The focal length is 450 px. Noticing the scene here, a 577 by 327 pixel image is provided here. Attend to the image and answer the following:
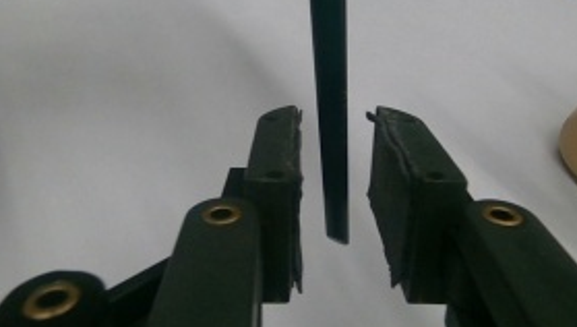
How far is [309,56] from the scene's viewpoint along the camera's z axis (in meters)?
0.247

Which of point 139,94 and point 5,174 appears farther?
point 139,94

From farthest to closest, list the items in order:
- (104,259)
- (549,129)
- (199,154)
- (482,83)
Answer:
1. (482,83)
2. (549,129)
3. (199,154)
4. (104,259)

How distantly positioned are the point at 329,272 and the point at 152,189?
0.073 meters

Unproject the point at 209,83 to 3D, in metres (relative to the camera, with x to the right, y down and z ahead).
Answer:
(-0.038, -0.039, 0.220)

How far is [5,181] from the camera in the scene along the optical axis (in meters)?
0.167

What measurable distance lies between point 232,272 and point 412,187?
0.035m

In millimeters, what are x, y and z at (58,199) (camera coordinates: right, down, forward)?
(-82, 13, 164)

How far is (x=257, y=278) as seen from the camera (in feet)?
0.206

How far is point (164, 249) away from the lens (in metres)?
0.156

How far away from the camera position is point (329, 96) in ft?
0.297

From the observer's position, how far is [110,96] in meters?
0.205

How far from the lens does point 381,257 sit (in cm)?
16.4

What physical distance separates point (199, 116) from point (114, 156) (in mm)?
41

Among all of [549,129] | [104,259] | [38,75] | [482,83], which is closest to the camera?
[104,259]

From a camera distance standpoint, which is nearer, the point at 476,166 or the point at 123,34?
the point at 476,166

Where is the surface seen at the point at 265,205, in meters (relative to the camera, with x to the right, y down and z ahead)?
(-0.004, 0.007, 0.078)

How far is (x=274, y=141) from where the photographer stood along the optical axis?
9.1 centimetres

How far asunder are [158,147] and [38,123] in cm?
5.1

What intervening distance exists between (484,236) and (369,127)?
0.149m

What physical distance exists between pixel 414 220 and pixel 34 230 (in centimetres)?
13.3

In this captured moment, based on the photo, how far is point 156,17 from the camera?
25.5 cm

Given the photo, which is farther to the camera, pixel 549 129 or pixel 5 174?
pixel 549 129
